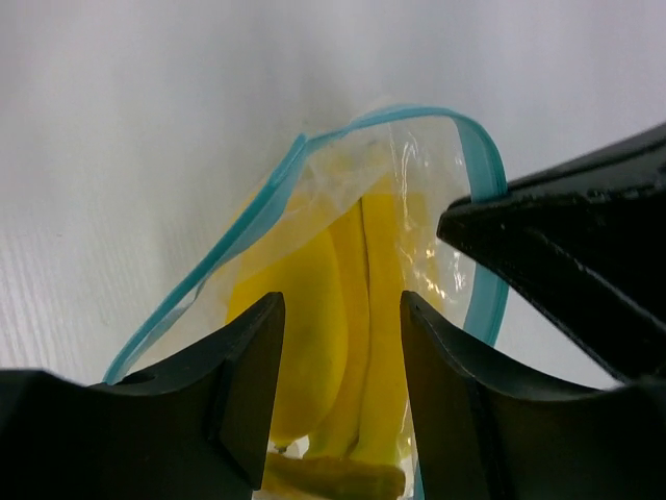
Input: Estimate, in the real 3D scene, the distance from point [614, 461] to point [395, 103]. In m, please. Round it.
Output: 0.24 meters
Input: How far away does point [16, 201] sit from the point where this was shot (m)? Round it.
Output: 0.20 meters
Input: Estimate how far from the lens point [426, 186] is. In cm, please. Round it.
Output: 26 centimeters
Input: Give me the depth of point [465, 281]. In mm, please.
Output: 270 millimeters
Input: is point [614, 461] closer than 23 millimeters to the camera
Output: no
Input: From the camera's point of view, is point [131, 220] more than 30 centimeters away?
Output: no
